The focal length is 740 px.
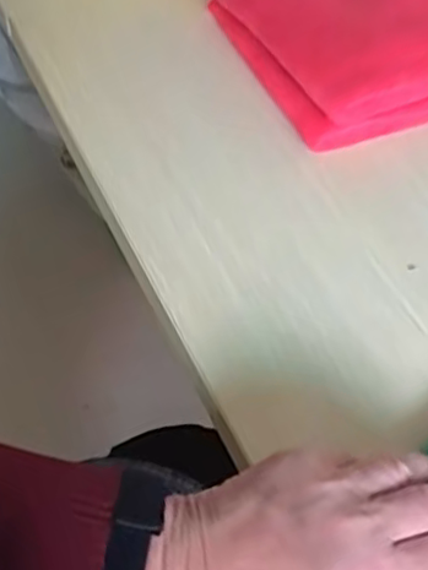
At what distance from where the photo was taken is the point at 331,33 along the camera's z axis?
20.50 inches

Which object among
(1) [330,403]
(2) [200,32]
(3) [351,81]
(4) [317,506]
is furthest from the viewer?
(2) [200,32]

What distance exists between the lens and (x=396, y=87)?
1.691 feet

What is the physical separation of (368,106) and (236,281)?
15.6 cm

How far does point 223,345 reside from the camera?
0.443 meters

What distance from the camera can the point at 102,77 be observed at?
647 millimetres

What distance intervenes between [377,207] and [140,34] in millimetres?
282

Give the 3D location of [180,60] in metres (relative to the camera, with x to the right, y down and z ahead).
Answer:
(-0.029, -0.191, 0.628)

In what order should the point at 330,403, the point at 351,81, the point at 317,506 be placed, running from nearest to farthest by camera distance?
the point at 317,506, the point at 330,403, the point at 351,81

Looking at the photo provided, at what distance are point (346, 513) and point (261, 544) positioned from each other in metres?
0.037

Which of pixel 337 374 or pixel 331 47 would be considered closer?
pixel 337 374

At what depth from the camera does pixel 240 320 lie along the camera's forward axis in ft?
1.480

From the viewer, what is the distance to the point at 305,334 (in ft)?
1.456

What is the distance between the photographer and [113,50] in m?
0.661

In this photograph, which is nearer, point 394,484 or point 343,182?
point 394,484

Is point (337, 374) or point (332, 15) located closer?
point (337, 374)

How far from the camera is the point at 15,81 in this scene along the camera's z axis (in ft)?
5.175

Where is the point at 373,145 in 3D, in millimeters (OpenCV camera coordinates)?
(115, -101, 545)

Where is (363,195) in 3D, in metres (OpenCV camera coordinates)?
(0.102, -0.062, 0.518)

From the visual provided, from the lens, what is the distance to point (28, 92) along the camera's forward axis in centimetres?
157.5

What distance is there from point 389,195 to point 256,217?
0.092 m

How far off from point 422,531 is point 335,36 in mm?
344

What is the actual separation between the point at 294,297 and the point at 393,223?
0.097 metres
